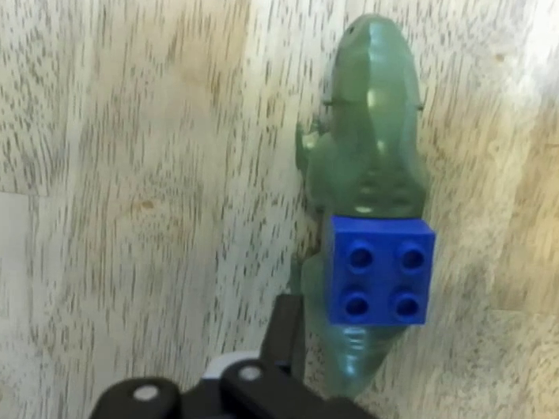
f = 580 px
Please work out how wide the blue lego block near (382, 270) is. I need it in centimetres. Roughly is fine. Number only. 4
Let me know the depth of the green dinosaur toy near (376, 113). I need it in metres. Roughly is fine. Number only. 0.19
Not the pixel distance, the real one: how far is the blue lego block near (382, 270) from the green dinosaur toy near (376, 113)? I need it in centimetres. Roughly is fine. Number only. 5
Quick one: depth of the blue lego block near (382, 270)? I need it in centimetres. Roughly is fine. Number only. 20
